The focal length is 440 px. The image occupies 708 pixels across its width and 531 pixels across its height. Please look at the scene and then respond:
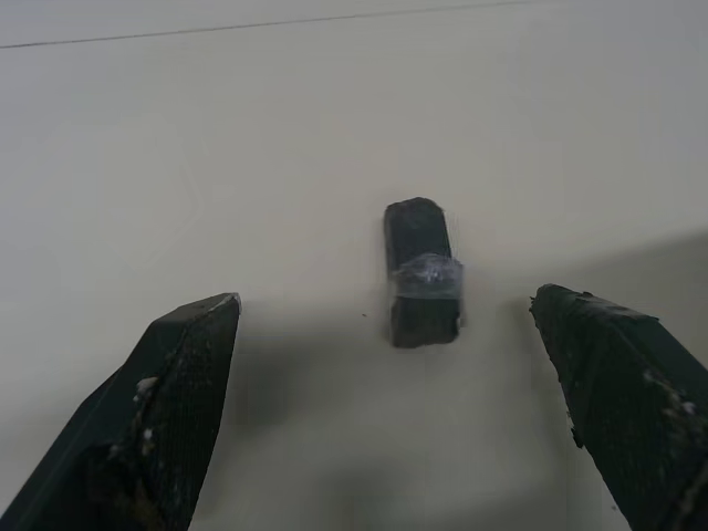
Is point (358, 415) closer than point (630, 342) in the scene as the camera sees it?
No

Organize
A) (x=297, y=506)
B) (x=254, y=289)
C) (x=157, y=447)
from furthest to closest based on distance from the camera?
(x=254, y=289), (x=297, y=506), (x=157, y=447)

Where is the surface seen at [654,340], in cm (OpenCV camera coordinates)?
(4.6, 1.1, 6.7)

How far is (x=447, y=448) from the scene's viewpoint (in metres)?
0.100

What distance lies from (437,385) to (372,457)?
2.3 centimetres

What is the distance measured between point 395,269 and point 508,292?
3.5 cm

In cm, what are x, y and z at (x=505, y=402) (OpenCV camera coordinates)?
(3.6, 3.1, 10.4)

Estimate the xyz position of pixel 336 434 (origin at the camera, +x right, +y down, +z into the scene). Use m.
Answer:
(-0.004, 0.038, 0.101)

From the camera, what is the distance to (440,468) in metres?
0.098

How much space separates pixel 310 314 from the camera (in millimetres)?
116

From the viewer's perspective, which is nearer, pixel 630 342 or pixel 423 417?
pixel 630 342

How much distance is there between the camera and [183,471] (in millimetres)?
67

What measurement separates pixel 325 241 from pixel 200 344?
59 millimetres

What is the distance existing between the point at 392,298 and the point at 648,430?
0.058 m

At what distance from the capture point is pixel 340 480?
0.096m

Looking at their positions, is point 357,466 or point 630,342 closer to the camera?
point 630,342

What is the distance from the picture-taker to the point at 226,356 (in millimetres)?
90

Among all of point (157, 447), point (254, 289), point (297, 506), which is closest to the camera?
point (157, 447)

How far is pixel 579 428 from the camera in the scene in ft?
0.265

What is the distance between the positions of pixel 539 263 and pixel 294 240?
0.230 ft

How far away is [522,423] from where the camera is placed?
0.101 meters

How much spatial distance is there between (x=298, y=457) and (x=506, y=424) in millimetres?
48

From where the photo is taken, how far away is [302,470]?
3.78 inches
